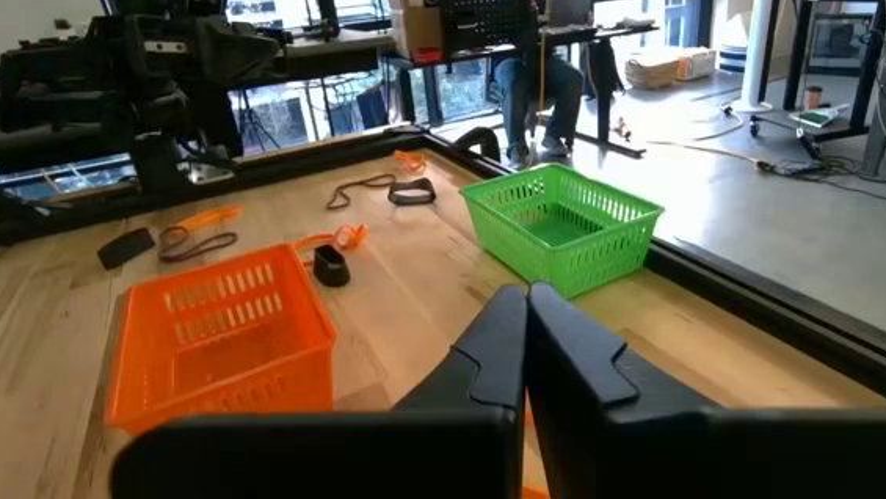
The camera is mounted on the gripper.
<question>Which way should someone move the orange basket seen at (220, 327) so it appears centred left-to-right in the photo, with the camera unchanged?</question>
<answer>right</answer>
<question>Toward the orange basket seen at (220, 327), how far does the green basket seen at (565, 226) need to go in each camera direction: left/right, up/down, forward/back? Report lengths in centimetres. Positive means left and down and forward.</question>
<answer>27.9, 7.3, -11.6</answer>
